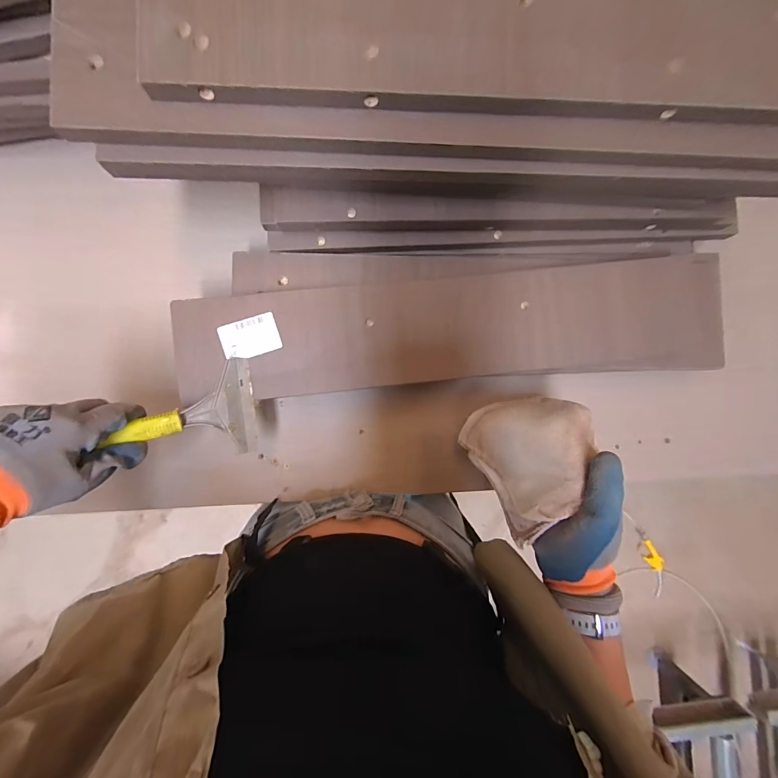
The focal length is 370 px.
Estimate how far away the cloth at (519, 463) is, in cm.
38.5
